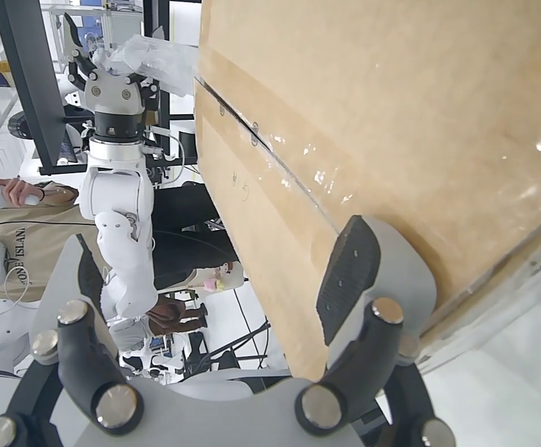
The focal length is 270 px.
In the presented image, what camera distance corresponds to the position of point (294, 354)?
0.643ft

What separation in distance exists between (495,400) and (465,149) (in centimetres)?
25.1

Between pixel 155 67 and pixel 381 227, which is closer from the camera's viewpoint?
pixel 381 227

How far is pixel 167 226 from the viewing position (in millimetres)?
876

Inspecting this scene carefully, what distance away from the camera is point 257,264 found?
9.23 inches

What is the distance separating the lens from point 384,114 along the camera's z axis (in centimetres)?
9.9

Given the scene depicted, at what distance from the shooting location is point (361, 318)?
77 mm

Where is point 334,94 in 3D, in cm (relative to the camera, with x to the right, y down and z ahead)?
(2.7, -5.5, 11.8)

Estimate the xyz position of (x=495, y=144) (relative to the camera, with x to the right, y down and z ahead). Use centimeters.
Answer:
(5.9, -2.1, 7.6)

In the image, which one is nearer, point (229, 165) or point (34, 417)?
point (34, 417)

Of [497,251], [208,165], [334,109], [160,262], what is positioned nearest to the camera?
[497,251]

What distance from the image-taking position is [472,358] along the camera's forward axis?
0.251m

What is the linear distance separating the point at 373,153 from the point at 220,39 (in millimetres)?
190

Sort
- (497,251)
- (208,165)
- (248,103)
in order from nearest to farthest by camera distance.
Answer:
(497,251) → (248,103) → (208,165)

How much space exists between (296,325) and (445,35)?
168 millimetres

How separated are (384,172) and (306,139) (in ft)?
0.163

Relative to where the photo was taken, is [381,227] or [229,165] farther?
[229,165]

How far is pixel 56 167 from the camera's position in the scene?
0.668 m

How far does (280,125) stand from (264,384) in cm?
63.6

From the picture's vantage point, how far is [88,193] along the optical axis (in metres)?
0.362

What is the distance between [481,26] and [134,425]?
125mm

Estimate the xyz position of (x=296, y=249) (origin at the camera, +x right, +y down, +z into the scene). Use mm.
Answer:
(15, 17, 173)

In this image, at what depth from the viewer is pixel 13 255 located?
2.376 ft
